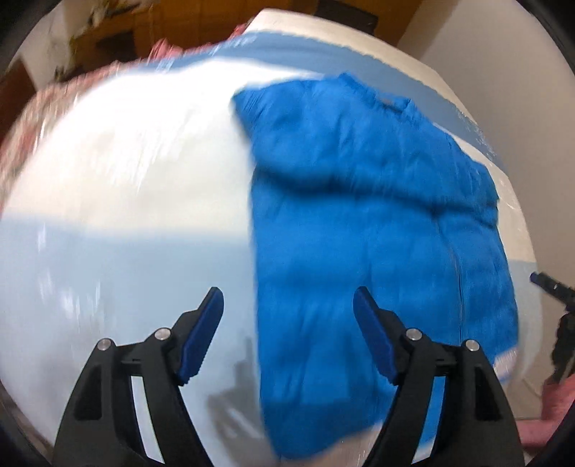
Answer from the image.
Tell me the distance from the camera to the spot at <250, 411>. I need it in centimeters.
Answer: About 13.9 centimeters
Please determine how far apart the bed at <118, 201> and the spot at <151, 204> are. I need it in centimeters.
Answer: About 4.5 centimeters
Does this frame include the blue jacket?
Answer: Yes
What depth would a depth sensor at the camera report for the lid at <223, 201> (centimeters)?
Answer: Not found
